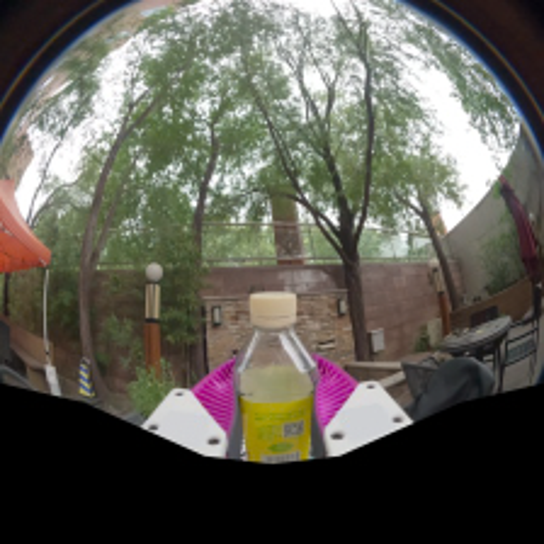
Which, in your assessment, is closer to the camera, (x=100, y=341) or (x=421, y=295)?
(x=100, y=341)

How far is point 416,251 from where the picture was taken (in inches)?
159.92

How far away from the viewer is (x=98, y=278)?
294.9 cm

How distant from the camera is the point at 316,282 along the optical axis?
3925mm

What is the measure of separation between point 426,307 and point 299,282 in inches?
123.17

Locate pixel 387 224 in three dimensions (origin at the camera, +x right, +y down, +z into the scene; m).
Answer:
(2.402, -0.973, 3.941)

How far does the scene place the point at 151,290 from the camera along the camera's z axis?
9.941 feet

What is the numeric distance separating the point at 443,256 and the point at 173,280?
5.531 metres

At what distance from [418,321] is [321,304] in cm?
239.1

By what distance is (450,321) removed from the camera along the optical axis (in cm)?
316.6

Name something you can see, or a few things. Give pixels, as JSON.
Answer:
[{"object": "pale cap", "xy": [273, 309]}, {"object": "bottle", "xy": [278, 401]}]

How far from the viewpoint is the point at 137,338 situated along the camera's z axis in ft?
9.491

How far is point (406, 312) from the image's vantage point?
3815 mm

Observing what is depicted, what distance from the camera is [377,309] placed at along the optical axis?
146.86 inches

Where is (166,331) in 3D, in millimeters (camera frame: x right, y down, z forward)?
(-1734, 983, 3031)

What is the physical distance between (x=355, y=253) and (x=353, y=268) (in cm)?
28.5
